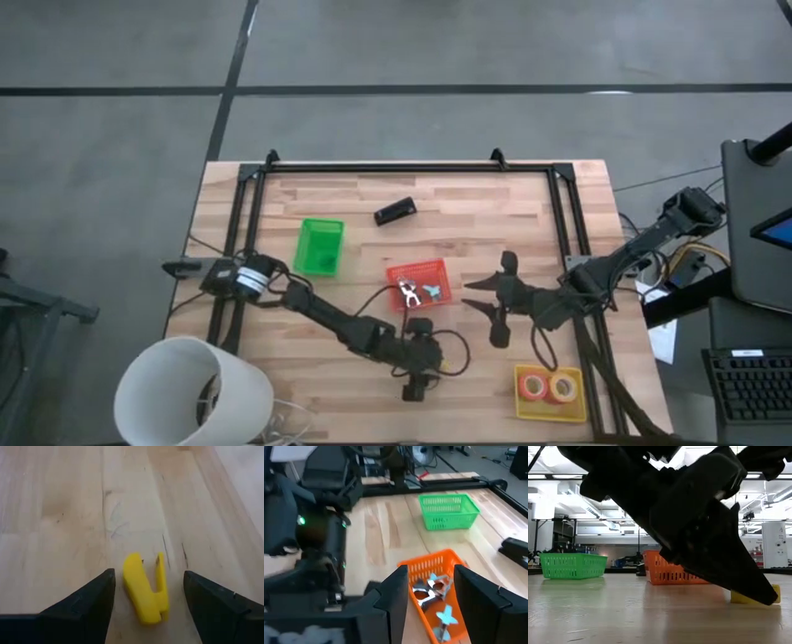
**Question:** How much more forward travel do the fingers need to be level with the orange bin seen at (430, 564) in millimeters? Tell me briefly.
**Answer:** Something like 213 millimeters.

